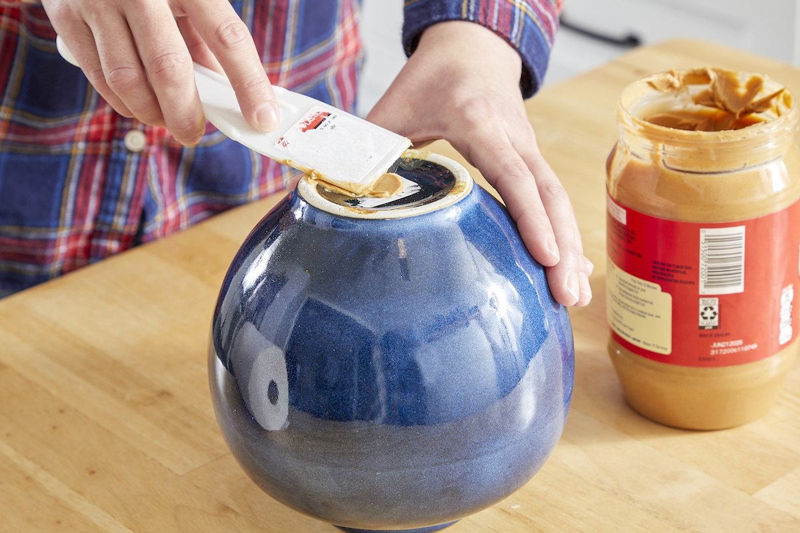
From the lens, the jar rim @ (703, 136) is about 25.8 inches away.
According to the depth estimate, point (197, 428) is 29.8 inches from the camera.
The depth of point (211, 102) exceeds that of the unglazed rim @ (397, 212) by 3.6 inches.
